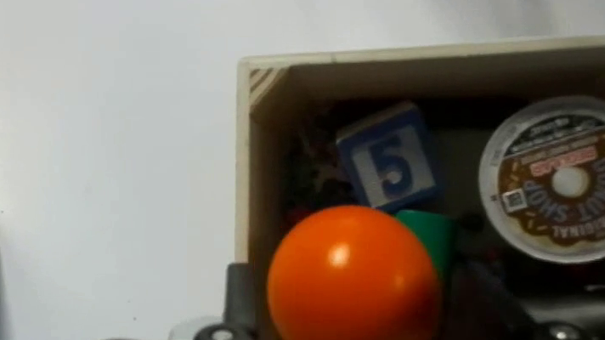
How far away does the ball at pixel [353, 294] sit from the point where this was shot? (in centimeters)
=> 16 centimeters.
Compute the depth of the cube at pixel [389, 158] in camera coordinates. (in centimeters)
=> It's about 21 centimeters away.
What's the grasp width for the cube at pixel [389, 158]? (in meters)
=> About 0.03 meters, judging by the image.
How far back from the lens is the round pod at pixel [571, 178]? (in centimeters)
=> Roughly 18 centimeters from the viewpoint.
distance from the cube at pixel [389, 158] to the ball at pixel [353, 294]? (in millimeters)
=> 63 millimeters or so.
